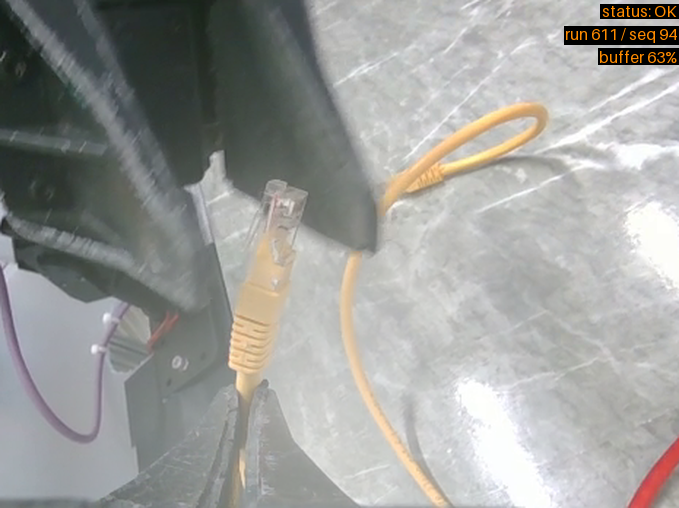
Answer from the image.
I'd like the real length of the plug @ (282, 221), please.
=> 4.9 cm or so.
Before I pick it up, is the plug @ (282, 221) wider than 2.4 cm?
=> no
